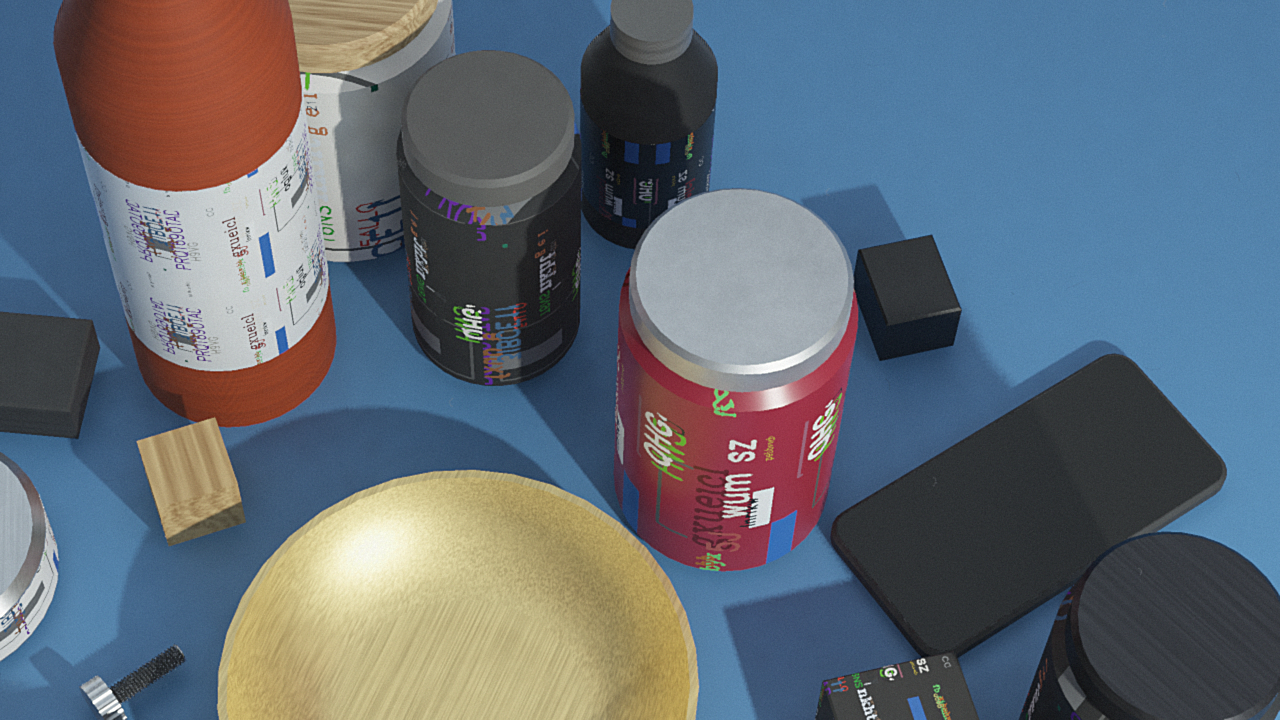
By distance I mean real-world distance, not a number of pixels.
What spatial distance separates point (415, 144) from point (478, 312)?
0.080 m

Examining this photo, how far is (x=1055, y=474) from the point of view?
0.944 meters

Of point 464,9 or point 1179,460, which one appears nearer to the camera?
point 1179,460

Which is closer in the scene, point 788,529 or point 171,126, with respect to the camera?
point 171,126

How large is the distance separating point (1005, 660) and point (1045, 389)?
0.116m

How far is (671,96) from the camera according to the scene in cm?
93.1

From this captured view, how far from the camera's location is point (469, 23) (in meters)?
1.061

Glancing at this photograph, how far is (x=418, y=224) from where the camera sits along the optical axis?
2.923 ft

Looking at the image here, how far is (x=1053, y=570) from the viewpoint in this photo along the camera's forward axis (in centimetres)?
92.2

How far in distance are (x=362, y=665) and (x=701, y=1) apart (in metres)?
0.333

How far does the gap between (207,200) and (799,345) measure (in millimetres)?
199

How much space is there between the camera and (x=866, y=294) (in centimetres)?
97.5

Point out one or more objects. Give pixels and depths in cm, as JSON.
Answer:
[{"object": "block", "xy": [906, 297], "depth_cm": 96.2}, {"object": "jar", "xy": [731, 377], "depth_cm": 81.6}]

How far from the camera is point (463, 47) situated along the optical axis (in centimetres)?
105.4

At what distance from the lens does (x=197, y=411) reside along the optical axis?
37.35 inches

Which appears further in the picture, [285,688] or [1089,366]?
[1089,366]

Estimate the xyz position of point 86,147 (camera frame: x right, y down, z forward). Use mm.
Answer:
(-180, -69, 833)

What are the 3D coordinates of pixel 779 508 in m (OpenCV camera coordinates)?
(0.049, 0.052, 0.891)
